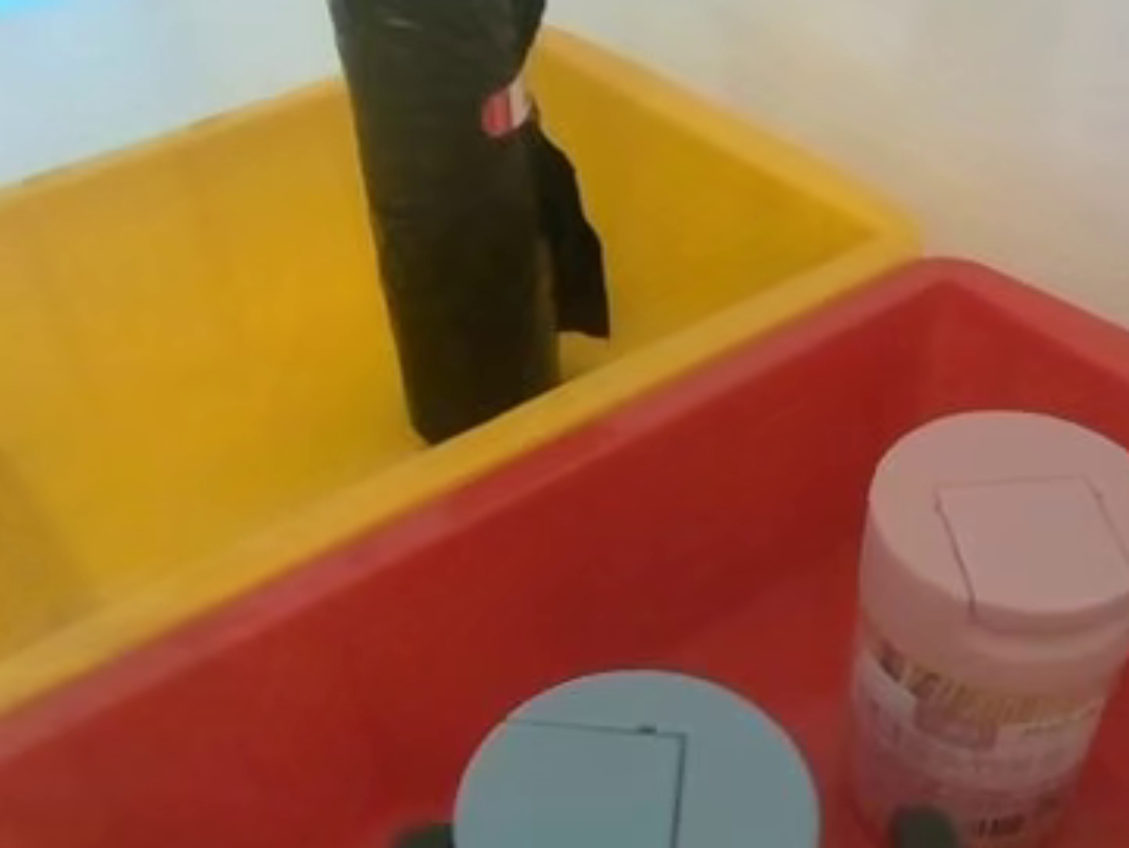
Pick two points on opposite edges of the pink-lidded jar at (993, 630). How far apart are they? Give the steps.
True span ~ 4.5 cm
Edge pixels: (857, 580), (1118, 677)
Apparent span = sqrt((1118 - 857)**2 + (677 - 580)**2) = 278 px
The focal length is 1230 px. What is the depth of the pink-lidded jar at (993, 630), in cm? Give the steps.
Distance from the camera = focal length * true span / apparent span = 1230 * 4.5 / 278 = 19.9 cm
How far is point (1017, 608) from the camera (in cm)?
18.6
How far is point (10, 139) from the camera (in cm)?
47.7
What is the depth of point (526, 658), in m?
0.255
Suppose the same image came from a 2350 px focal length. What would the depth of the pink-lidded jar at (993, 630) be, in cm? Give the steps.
Distance from the camera = focal length * true span / apparent span = 2350 * 4.5 / 278 = 38.0 cm
